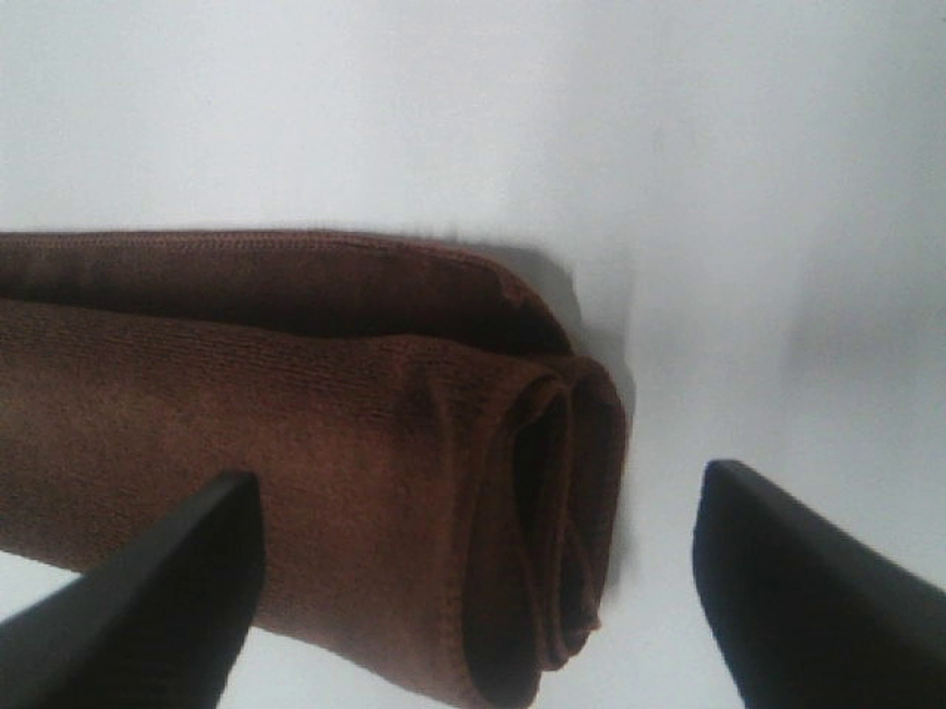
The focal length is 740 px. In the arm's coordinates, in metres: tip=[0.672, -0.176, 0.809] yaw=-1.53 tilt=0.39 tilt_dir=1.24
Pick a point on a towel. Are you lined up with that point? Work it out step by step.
Towel: at (424, 429)
Spot straight below the gripper: (544, 427)
Offset right in the picture ≈ -0.020 m
Offset up in the picture ≈ 0.004 m
Picture right, in the arm's axes = (cos(yaw), sin(yaw)) = (cos(-1.53), sin(-1.53)) = (0.041, -0.999)
Picture up, in the arm's axes = (-sin(yaw), cos(yaw)) = (0.999, 0.041)
Move = offset right × picture right + offset up × picture up = -0.020 × (0.041, -0.999) + 0.004 × (0.999, 0.041) = (0.003, 0.020) m
New position = tip + move = (0.672, -0.176) + (0.003, 0.020) = (0.675, -0.156) m
Distance to move = √(0.003² + 0.020²) = 0.02022 m
Lined up (within 0.02 m)? 0.02022 ≥ 0.02, so no
